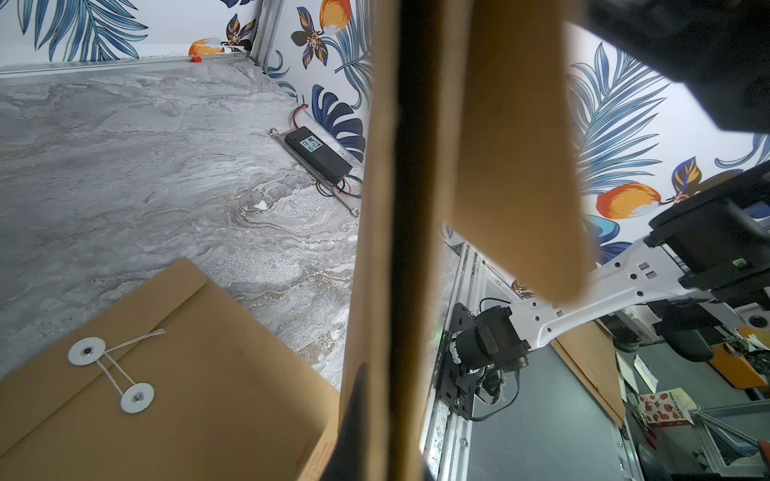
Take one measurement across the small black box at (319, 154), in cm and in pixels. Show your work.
True size ≈ 13.9 cm
Edges: (292, 131), (344, 176)
Apparent size = √((344 - 292)² + (176 - 131)²) = 69 px
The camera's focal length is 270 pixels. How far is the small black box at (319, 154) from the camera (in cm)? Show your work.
Depth = focal length · true size / apparent size = 270 · 13.9 / 69 = 54.4 cm
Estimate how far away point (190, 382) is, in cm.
28.4
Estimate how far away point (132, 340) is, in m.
0.275
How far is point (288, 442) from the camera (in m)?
0.303
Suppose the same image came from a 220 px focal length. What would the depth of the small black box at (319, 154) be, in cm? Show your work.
Depth = focal length · true size / apparent size = 220 · 13.9 / 69 = 44.3 cm
